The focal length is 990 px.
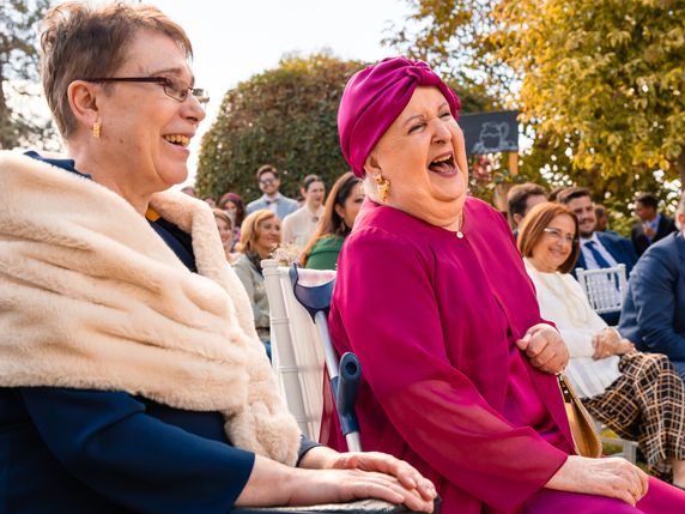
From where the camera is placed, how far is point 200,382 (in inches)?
80.3

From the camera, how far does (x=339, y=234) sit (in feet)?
20.8

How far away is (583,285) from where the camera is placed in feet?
22.7

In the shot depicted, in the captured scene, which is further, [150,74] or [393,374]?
[393,374]

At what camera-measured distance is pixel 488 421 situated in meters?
2.68

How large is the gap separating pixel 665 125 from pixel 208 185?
9447 mm

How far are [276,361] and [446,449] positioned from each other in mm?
1037

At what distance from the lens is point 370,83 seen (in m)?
3.01

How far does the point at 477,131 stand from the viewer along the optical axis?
11440 millimetres

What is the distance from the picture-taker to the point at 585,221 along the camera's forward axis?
28.9 ft

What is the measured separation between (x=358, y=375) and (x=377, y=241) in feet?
1.34

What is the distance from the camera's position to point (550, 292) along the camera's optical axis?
567cm

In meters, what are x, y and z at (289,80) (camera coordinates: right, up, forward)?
(-1.09, 3.60, 20.19)

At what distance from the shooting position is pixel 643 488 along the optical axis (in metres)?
2.71

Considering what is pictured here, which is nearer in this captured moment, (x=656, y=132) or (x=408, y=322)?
(x=408, y=322)

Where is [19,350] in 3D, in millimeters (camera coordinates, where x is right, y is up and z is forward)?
(-602, -174, 1845)

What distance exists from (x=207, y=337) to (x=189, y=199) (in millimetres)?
519

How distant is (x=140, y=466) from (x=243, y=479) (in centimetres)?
20

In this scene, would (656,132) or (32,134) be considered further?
(32,134)

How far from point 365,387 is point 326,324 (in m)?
0.32

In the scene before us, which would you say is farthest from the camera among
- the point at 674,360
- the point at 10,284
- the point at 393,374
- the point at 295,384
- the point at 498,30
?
the point at 498,30

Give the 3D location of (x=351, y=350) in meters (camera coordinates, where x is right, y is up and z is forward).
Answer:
(0.03, -0.29, 3.03)

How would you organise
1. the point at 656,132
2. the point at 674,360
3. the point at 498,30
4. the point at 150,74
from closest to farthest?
1. the point at 150,74
2. the point at 674,360
3. the point at 656,132
4. the point at 498,30
